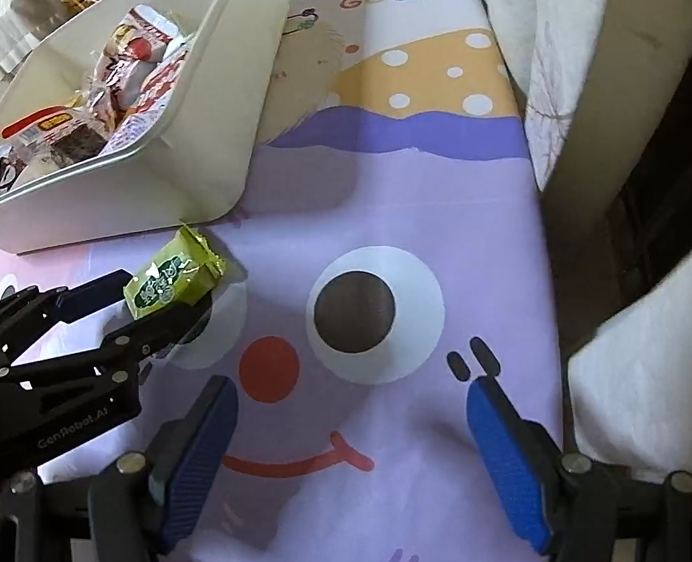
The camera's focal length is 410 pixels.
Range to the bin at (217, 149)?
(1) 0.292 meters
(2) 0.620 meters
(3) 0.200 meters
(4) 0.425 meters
3

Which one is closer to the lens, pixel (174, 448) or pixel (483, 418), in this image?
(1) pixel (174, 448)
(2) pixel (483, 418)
1

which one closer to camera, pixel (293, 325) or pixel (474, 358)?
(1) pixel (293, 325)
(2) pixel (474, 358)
2

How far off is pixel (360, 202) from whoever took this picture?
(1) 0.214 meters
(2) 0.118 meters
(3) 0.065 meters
1

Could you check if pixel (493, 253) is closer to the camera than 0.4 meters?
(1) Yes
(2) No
1

